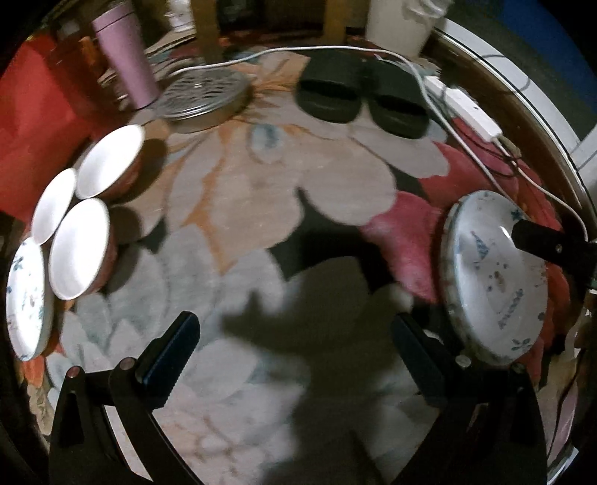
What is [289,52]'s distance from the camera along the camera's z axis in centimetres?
35.5

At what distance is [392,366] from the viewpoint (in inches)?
6.87

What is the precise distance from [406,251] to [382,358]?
10.7 cm

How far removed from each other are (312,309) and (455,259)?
0.135m

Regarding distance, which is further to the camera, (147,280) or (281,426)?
(147,280)

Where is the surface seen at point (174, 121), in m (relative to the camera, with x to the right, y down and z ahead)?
(-0.162, -0.166, 0.237)

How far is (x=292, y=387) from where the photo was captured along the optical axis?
16.8 cm

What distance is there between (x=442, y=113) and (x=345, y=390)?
453 mm

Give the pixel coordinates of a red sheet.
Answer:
(34, 123)

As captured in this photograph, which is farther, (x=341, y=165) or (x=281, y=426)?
(x=341, y=165)

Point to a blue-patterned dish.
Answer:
(26, 295)

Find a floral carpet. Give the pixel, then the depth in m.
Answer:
(299, 194), 0.229 m

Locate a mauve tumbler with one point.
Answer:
[125, 60]

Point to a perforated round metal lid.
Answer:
(203, 97)

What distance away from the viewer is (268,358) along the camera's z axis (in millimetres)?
176

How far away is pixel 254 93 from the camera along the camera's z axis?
0.957ft

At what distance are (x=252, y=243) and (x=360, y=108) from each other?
242mm

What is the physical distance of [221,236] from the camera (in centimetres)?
21.1

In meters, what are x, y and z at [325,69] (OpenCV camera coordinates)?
(0.039, -0.251, 0.250)

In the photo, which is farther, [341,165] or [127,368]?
[341,165]

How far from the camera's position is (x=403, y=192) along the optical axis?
0.777ft

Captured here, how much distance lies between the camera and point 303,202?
0.743ft
